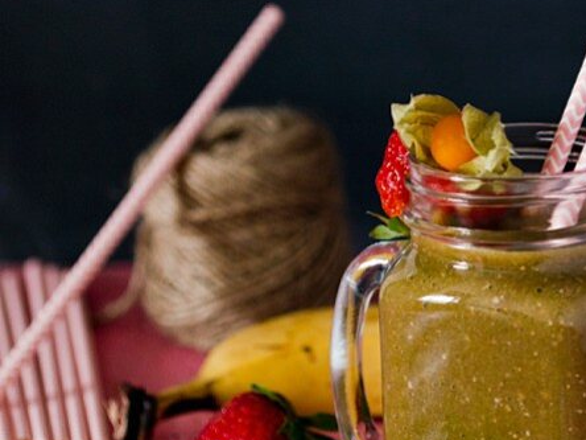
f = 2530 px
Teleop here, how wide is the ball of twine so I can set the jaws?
9.3 cm
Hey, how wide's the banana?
3.6 cm
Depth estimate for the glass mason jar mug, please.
75.0 cm
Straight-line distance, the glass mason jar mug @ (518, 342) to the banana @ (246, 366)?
17.8 cm
